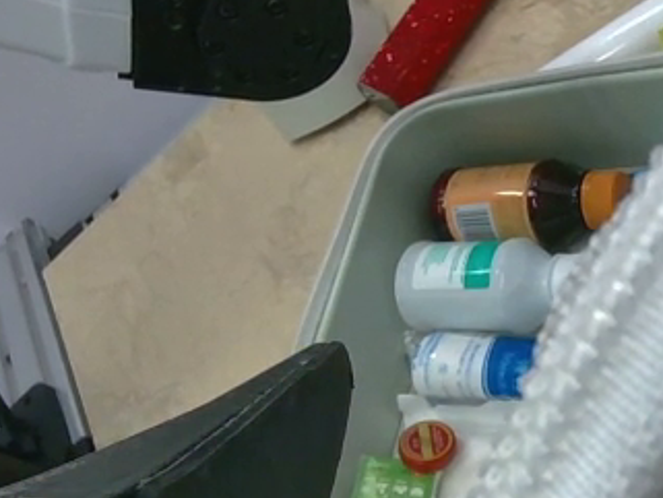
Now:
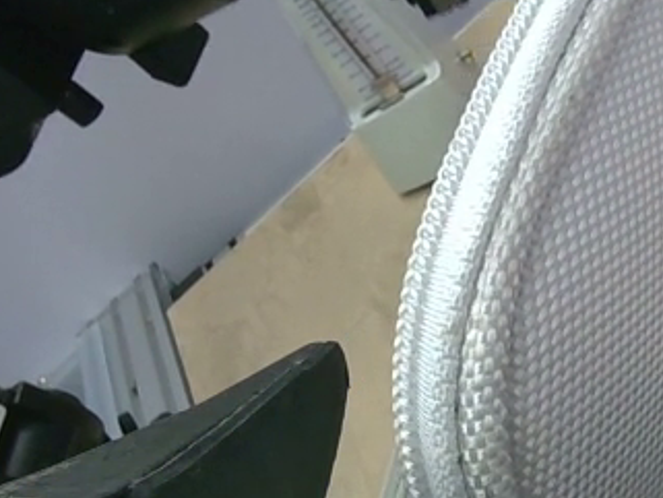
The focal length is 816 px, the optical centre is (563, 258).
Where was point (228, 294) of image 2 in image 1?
[108, 252]
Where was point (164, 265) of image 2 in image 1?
[40, 221]
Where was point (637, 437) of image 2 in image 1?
moved
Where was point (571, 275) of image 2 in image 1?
moved
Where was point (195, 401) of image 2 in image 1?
[73, 369]
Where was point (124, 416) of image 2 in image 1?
out of view
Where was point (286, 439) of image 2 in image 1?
on the gripper
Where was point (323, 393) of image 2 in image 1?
on the gripper
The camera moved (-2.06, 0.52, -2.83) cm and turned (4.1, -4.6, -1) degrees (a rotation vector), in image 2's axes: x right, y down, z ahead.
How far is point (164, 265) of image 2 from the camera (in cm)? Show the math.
Match in image 1: (40, 221)
Lens distortion: too large to triangulate
Estimated depth: about 74.9 cm
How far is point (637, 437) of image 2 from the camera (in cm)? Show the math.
Match in image 1: it moved, so can't triangulate
Estimated depth: about 11.3 cm
